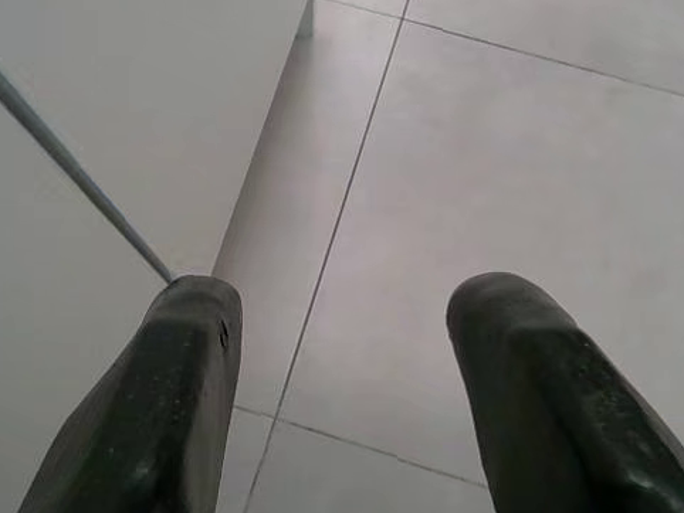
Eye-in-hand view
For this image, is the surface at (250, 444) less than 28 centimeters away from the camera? No.
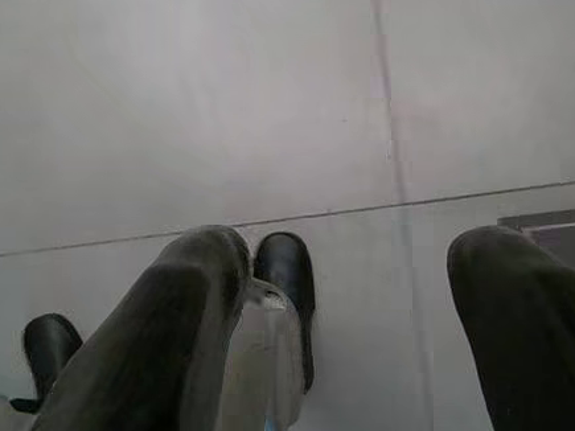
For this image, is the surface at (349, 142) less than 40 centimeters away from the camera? No.
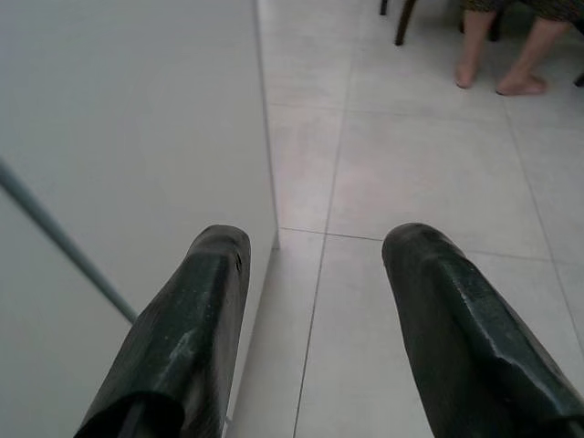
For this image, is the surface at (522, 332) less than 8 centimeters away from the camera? Yes.
